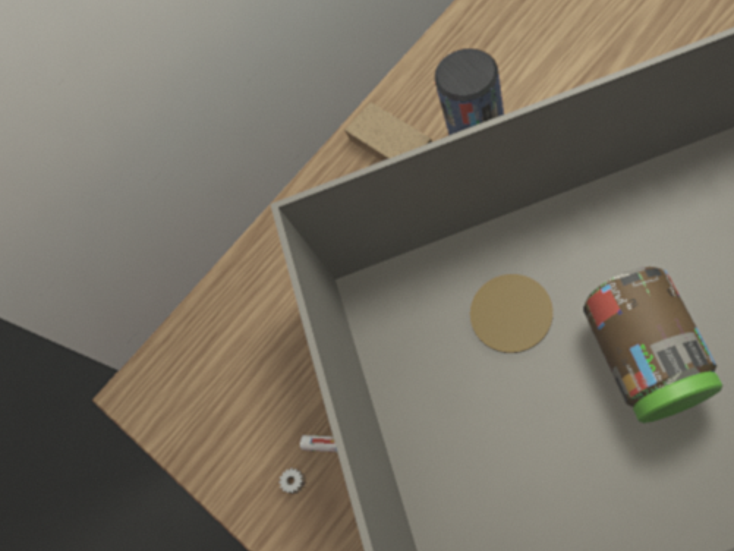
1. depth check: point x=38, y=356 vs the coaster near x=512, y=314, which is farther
Point x=38, y=356
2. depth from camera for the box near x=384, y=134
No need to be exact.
81 cm
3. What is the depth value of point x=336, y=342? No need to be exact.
64 cm
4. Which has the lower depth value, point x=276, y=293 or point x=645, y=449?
Point x=645, y=449
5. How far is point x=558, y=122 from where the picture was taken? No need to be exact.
62 cm
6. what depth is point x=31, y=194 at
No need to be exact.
84 cm
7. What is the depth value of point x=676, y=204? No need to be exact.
70 cm
